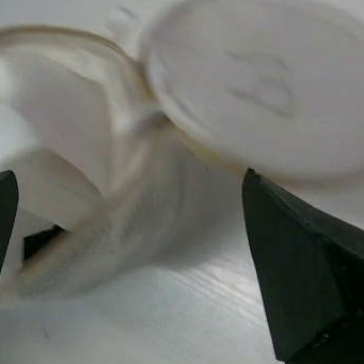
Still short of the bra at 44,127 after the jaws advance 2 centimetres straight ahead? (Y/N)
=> Y.
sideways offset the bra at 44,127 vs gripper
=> Left by 4.5 centimetres.
